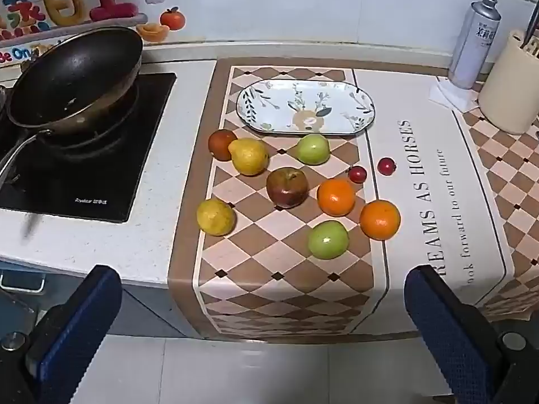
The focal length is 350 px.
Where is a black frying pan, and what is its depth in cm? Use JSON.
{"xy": [69, 87], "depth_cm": 68.4}
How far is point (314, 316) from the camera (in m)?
0.552
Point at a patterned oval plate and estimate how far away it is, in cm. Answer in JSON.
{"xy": [275, 105], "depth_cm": 70.3}
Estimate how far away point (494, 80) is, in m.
0.634
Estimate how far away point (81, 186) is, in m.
0.593
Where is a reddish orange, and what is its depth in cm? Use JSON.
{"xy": [335, 191], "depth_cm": 52.3}
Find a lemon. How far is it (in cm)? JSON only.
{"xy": [216, 217], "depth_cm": 50.2}
